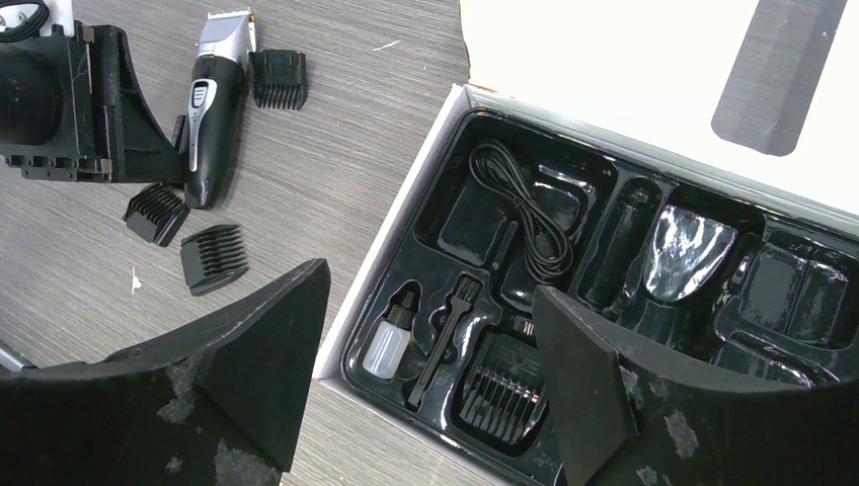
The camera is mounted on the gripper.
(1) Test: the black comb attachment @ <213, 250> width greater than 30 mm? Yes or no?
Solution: Yes.
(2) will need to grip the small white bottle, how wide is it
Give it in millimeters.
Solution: 21
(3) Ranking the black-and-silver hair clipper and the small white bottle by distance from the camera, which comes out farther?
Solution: black-and-silver hair clipper
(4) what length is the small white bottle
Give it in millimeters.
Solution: 54
